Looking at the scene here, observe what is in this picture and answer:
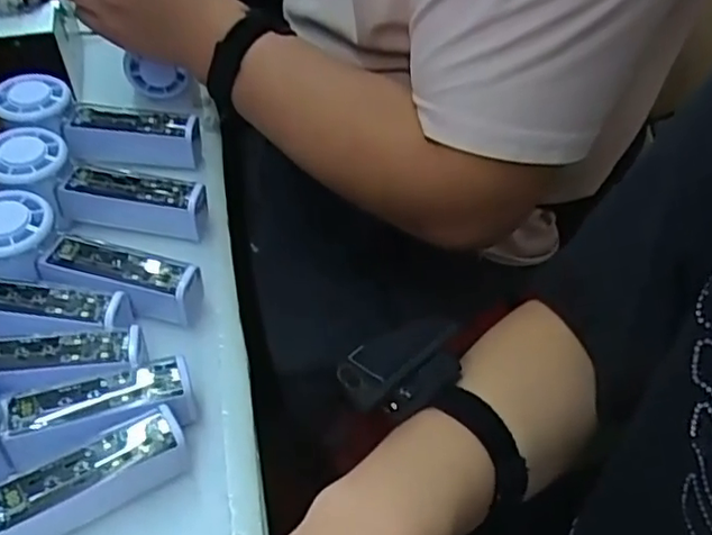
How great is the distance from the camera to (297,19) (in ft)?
2.070

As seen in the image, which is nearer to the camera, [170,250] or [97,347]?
[97,347]

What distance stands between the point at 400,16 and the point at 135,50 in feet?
0.737

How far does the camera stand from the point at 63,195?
0.494 meters

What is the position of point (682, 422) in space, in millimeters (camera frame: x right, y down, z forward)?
(139, 66, 292)

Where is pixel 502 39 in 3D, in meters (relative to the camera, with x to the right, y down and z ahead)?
(0.081, -0.125, 0.392)

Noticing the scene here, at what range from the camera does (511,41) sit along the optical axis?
1.283 feet

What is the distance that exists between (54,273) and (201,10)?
0.795ft

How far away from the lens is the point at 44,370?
15.08 inches

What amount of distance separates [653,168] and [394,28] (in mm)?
246

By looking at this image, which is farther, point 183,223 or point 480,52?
point 183,223

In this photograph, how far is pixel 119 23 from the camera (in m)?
0.538

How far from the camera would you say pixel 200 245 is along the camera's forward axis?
19.94 inches

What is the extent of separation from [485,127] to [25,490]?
12.50 inches

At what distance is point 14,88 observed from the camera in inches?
21.31

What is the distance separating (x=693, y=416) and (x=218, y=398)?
10.09 inches

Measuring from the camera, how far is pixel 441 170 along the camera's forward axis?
0.435 m

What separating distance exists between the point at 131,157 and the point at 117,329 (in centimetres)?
20.3

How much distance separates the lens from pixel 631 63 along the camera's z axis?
41.6cm

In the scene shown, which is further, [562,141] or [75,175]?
[75,175]

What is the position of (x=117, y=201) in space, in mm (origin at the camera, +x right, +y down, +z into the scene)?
(-171, -46, 491)

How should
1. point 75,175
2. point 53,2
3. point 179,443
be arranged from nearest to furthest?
point 179,443
point 75,175
point 53,2

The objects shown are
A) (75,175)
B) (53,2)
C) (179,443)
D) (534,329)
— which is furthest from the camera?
(53,2)
